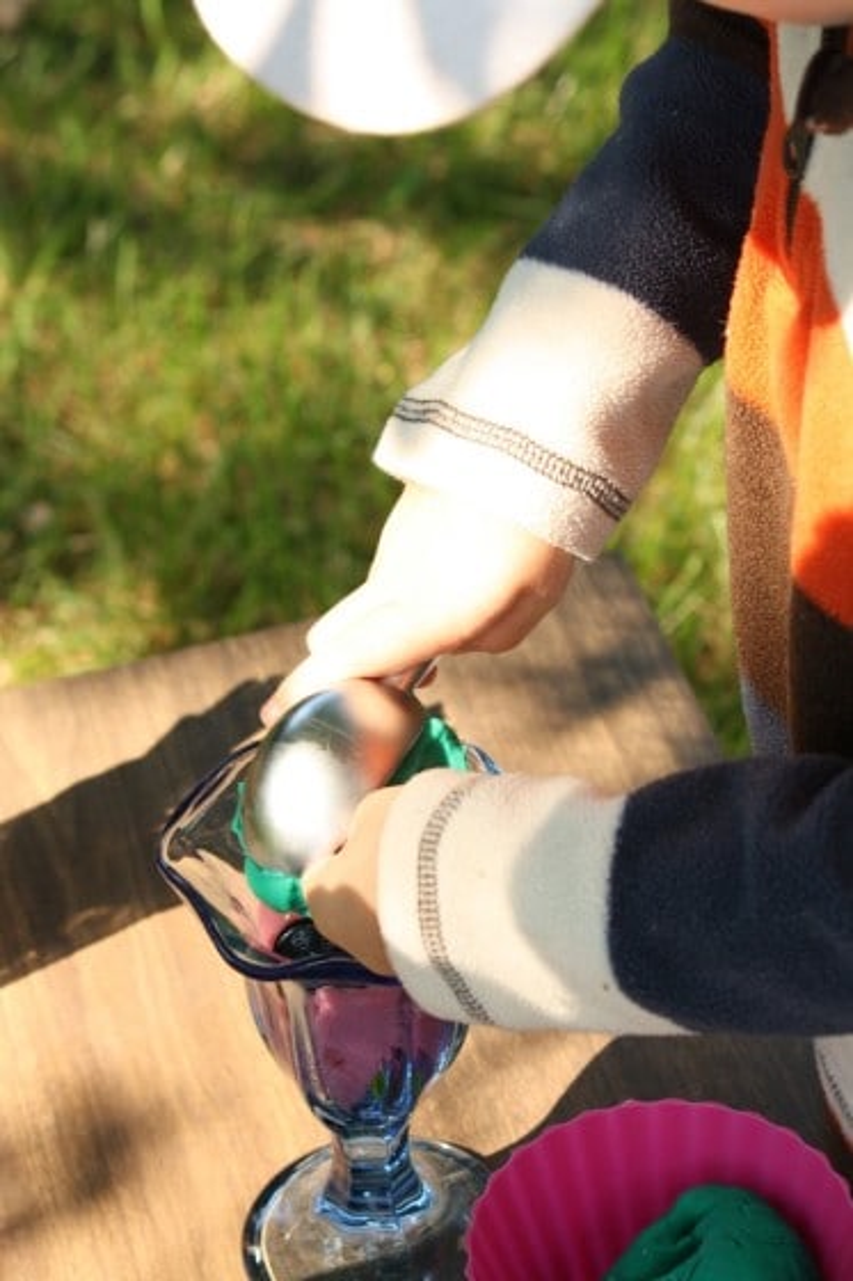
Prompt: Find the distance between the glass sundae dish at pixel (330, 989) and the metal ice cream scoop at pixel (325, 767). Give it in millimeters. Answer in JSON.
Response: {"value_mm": 59}

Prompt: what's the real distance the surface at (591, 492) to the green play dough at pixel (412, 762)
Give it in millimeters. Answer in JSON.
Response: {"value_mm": 93}

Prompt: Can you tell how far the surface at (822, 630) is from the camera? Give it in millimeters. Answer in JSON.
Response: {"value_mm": 918}

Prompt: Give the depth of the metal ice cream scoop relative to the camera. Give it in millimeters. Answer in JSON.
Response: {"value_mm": 942}

